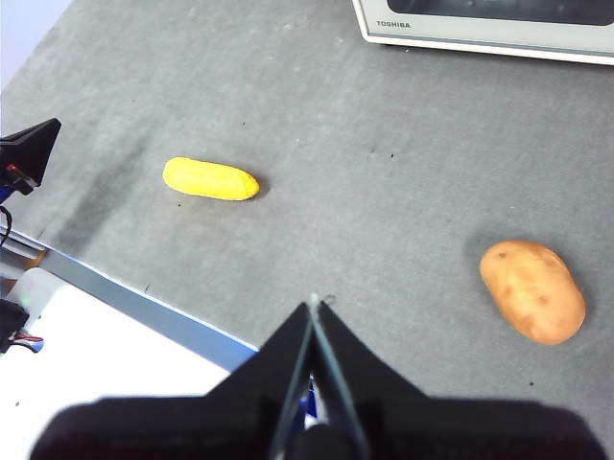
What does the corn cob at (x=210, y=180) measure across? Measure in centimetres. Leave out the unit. 4.3
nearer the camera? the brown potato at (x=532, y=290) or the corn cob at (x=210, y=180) brown potato
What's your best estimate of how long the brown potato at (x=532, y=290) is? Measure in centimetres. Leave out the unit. 8.9
